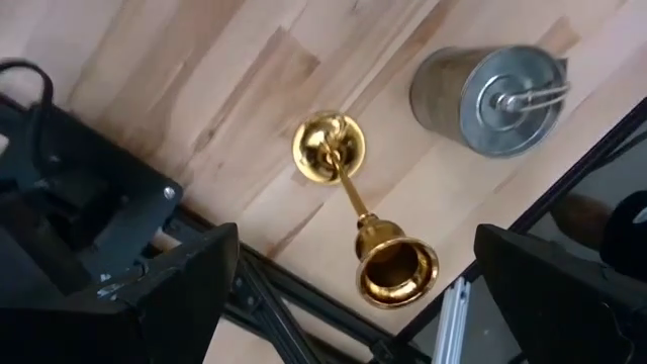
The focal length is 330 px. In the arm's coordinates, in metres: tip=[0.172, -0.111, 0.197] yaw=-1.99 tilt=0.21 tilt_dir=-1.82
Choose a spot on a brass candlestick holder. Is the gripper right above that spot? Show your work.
Brass candlestick holder: at (396, 274)
Spot straight below the gripper: (292, 139)
Offset right in the picture ≈ 0.023 m
Offset up in the picture ≈ -0.025 m
Picture right, in the arm's axes = (cos(yaw), sin(yaw)) = (cos(-1.99), sin(-1.99)) = (-0.407, -0.913)
Picture up, in the arm's axes = (-sin(yaw), cos(yaw)) = (0.913, -0.407)
Move = offset right × picture right + offset up × picture up = 0.023 × (-0.407, -0.913) + (-0.025) × (0.913, -0.407) = (-0.032, -0.011) m
Target = tip + move = (0.172, -0.111) + (-0.032, -0.011) = (0.140, -0.122) m
Length of the move = √((-0.032)² + (-0.011)²) = 0.034 m
Lined up (within 0.02 m)? 0.034 ≥ 0.02, so no
